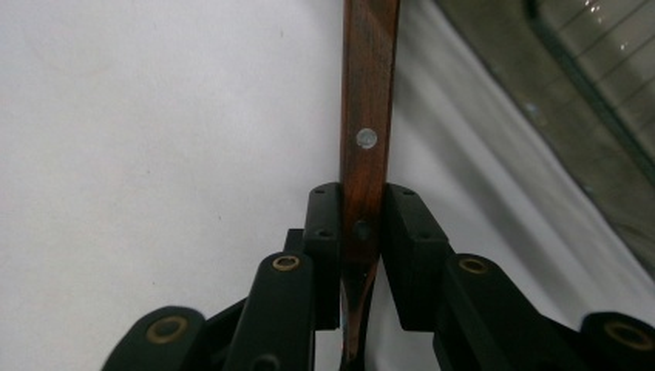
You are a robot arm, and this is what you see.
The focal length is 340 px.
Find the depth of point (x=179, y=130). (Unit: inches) ~4.4 in
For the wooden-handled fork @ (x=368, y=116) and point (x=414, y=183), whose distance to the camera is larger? Point (x=414, y=183)
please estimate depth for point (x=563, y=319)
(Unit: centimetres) ~11.3 cm
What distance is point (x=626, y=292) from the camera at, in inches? ~4.4 in
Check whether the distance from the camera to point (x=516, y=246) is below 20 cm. Yes
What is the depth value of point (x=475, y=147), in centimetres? ~11.0 cm
